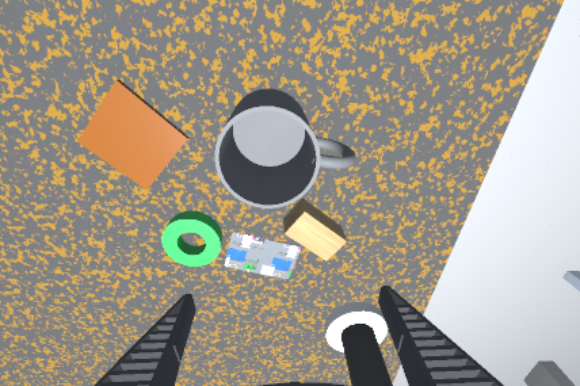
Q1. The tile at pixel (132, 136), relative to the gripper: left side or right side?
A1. left

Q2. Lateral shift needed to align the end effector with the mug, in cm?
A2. 0.9 to the left

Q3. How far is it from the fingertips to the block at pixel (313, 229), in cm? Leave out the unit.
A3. 18.7

